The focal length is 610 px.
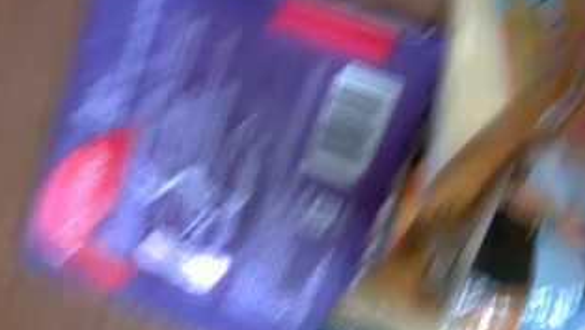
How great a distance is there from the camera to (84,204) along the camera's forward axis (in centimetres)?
20.1

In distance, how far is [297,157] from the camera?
192 mm

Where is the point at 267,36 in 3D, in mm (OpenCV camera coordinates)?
(-8, -40, 194)

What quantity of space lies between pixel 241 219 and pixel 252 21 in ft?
0.204

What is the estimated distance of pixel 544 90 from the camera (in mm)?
231

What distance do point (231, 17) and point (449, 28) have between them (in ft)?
0.291

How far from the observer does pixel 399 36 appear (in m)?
0.195

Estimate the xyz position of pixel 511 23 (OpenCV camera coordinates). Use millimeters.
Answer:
(78, -50, 233)

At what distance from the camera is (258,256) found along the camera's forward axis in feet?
0.633

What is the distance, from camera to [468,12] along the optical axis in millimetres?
236

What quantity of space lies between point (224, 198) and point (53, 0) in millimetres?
133

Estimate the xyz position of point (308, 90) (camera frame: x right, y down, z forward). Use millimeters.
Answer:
(4, -23, 193)

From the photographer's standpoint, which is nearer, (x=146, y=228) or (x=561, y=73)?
(x=146, y=228)

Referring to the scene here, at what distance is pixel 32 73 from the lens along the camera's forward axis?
0.263 m

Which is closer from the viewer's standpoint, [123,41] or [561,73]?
[123,41]

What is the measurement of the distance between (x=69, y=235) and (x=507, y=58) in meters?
0.169

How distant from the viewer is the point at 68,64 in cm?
26.0

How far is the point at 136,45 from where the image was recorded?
19.6cm

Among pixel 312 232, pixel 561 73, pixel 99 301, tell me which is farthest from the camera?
pixel 99 301

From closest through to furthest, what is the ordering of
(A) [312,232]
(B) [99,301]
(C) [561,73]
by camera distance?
(A) [312,232], (C) [561,73], (B) [99,301]

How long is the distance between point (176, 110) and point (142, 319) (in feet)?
0.381

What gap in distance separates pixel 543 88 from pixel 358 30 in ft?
0.261

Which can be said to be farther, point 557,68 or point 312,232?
point 557,68
